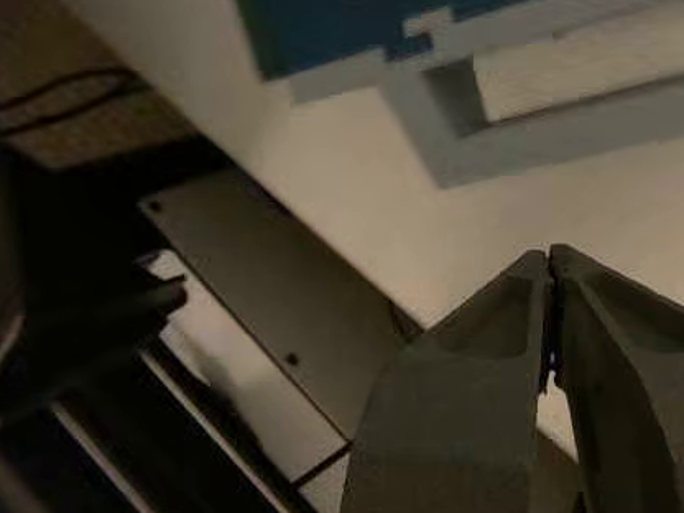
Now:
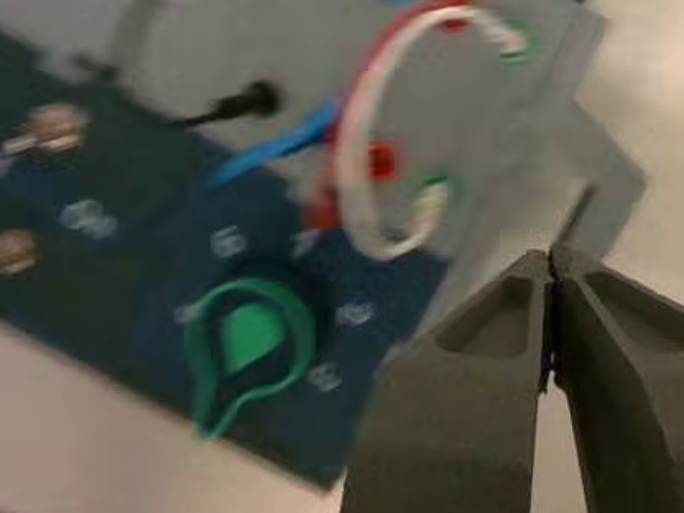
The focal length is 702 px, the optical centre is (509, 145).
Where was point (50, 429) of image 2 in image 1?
[461, 203]
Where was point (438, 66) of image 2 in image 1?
out of view
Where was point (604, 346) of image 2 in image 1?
on the gripper
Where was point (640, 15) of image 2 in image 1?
out of view
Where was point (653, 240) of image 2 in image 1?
out of view
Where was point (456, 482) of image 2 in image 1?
on the gripper
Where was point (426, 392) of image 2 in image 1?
on the gripper
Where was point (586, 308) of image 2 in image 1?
on the gripper
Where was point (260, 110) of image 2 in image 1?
out of view
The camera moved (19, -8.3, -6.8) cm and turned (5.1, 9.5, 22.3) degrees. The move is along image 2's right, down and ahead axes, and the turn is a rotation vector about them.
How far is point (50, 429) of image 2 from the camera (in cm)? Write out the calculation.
In image 1: (461, 203)
Lens distortion: too large to triangulate
Estimated depth ≈ 36.8 cm
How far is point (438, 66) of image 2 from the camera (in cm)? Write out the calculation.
In image 1: out of view, so can't triangulate
Estimated depth ≈ 23.0 cm
